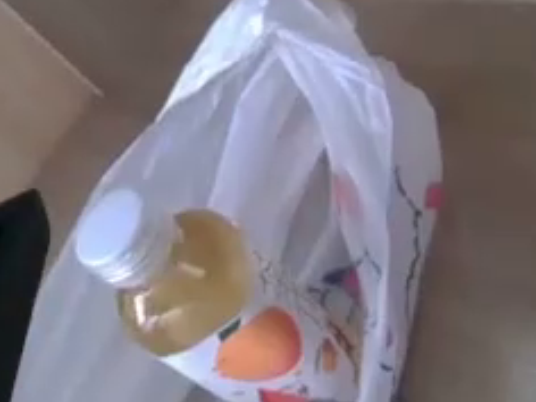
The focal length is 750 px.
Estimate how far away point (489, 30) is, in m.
0.497
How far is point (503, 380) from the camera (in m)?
0.361
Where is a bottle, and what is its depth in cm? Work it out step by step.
Location: (214, 307)
Edges: (174, 366), (268, 262)
Span in pixels = √((268 − 174)² + (366 − 262)²) = 140 px
True span ≈ 6.2 cm
Distance = focal length × true span ÷ span in pixels = 750 × 6.2 ÷ 140 = 33.2 cm
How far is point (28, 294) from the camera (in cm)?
11.1
